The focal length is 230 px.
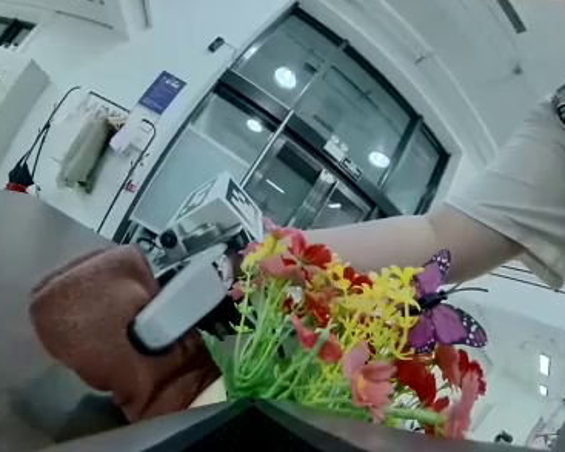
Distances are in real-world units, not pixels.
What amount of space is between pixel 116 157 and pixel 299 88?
2.266 m

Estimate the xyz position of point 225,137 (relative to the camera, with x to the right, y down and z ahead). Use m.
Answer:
(-0.606, -1.001, 2.566)

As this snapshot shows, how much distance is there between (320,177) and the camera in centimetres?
289.3

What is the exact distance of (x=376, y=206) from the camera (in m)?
3.127

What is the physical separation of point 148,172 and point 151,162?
0.164 metres

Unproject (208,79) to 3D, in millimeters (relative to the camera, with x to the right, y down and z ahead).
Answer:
(-690, -1520, 2206)

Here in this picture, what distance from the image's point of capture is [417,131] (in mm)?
3492

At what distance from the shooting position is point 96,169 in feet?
5.725

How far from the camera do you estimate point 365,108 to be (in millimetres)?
3240

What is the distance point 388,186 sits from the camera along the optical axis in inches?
128.89

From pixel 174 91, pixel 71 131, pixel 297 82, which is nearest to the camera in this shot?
pixel 71 131

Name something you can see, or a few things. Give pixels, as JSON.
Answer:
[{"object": "purple butterfly", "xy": [436, 319]}]

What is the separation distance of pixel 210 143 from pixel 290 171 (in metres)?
0.947

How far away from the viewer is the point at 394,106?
11.268ft

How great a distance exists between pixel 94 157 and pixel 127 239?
3.247 ft

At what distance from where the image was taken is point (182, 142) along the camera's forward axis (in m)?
2.401

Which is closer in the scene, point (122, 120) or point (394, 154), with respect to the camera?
point (122, 120)

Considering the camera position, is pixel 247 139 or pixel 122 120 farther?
pixel 247 139
